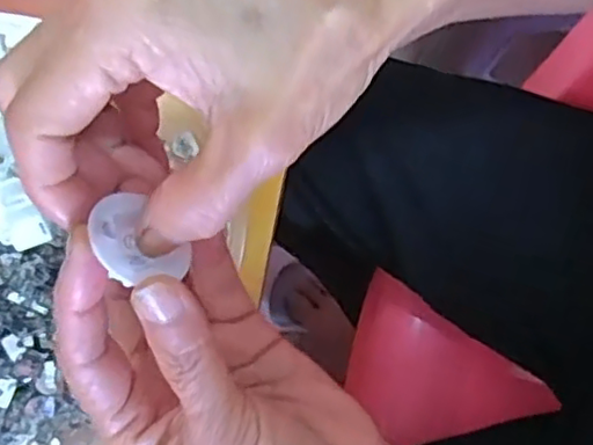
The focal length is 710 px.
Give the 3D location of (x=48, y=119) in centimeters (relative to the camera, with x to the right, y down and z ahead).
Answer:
(-6.5, -2.7, 18.8)

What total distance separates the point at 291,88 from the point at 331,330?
647 millimetres

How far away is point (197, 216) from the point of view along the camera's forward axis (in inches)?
7.69

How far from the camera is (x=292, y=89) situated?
18.8cm

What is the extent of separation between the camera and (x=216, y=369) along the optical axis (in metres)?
0.212

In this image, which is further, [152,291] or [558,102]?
[558,102]

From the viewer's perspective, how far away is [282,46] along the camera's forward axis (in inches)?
7.36

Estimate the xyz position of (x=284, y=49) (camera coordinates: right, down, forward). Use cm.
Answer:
(-0.3, -4.5, 18.7)

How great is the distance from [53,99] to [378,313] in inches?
14.55

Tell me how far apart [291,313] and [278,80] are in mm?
635

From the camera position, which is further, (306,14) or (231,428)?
(231,428)

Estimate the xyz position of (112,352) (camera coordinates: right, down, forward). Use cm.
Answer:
(-5.7, 4.1, 22.3)

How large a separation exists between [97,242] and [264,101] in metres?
0.064

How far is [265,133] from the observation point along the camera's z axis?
188mm

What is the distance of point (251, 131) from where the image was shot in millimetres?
188

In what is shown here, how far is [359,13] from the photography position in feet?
0.619

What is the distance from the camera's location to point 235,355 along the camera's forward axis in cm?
25.1

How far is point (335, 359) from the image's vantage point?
0.819 meters

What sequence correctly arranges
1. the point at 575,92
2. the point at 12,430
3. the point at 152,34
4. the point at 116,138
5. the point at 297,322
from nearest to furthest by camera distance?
1. the point at 152,34
2. the point at 116,138
3. the point at 12,430
4. the point at 575,92
5. the point at 297,322

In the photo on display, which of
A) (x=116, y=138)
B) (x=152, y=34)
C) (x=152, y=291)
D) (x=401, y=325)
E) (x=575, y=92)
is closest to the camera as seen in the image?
(x=152, y=34)

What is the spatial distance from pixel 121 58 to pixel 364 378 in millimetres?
375

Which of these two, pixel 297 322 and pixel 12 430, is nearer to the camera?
pixel 12 430

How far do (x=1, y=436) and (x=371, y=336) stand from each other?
27.4 cm
